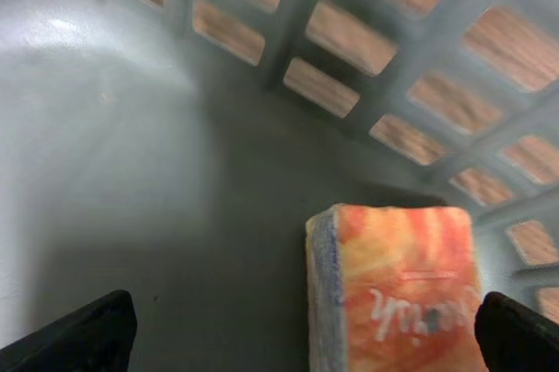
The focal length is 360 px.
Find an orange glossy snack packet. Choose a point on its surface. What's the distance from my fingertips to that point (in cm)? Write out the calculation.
Where the fingertips would meet: pixel (299, 312), depth ≈ 9.5 cm
Orange glossy snack packet: pixel (394, 299), depth ≈ 10.0 cm
Forward = object depth - fingertip depth = 10.0 - 9.5 = 0.5 cm
Right of the fingertips ≈ 2.7 cm
Down from the fingertips ≈ -0.2 cm
Total distance = sqrt(forward^2 + right^2 + down^2) = sqrt(0.5^2 + 2.7^2 + (-0.2)^2) = 2.8 cm
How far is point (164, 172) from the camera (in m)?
0.12
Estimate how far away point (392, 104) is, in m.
0.12
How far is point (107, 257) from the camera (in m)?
0.11
